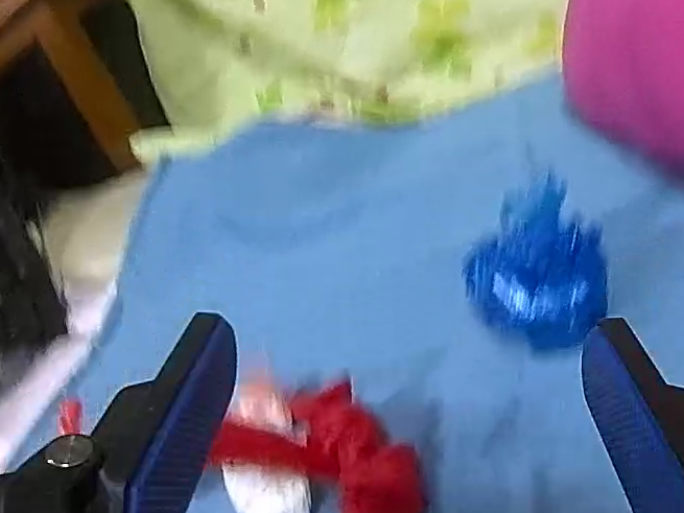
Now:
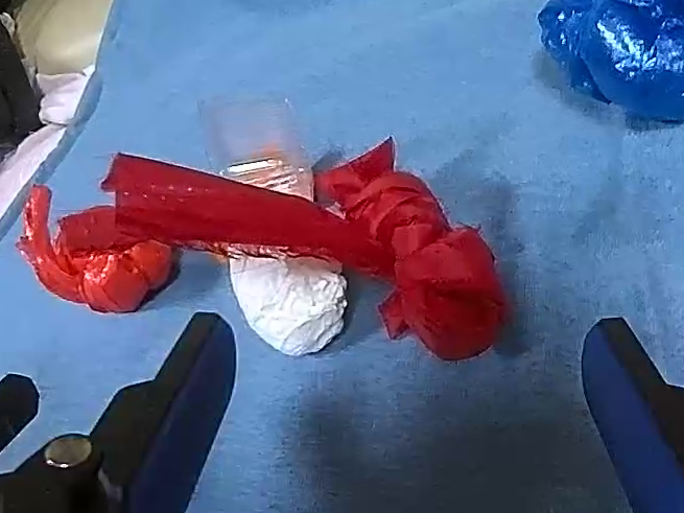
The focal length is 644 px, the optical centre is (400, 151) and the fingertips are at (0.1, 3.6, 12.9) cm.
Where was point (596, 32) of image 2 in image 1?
[491, 289]
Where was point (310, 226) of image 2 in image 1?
[284, 442]
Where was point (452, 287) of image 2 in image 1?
[388, 489]
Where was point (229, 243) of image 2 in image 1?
[222, 454]
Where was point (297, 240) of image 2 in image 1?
[273, 452]
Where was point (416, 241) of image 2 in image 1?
[352, 458]
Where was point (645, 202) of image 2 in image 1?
[538, 417]
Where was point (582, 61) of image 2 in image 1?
[488, 308]
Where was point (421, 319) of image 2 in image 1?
out of view
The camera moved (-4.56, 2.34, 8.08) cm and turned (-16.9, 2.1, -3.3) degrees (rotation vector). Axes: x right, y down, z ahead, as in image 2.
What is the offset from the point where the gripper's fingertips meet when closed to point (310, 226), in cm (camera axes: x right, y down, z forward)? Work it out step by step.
In image 1: (284, 442)
Lens distortion: too large to triangulate
Depth ≈ 23.5 cm
Right of the camera = (x − centre x) × depth ÷ focal length = (310 − 400) × 23.5 ÷ 644 = -3.3 cm
Down from the camera = (y − centre y) × depth ÷ focal length = (226 − 151) × 23.5 ÷ 644 = 2.7 cm
Offset = (right, down, depth) − fingertips = (-3.3, 2.7, 23.5) − (0.1, 3.6, 12.9) = (-3.4, -0.9, 10.6) cm
Would the fingertips close on that exact spot? no
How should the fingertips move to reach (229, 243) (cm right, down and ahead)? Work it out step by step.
In image 1: (222, 454)
Lens distortion: too large to triangulate
Depth ≈ 23.9 cm
Right of the camera ≈ -6.6 cm
Down from the camera ≈ 3.5 cm
Offset = (right, down, depth) − fingertips = (-6.6, 3.5, 23.9) − (0.1, 3.6, 12.9) = (-6.7, -0.1, 11.0) cm
Would the fingertips close on that exact spot? no
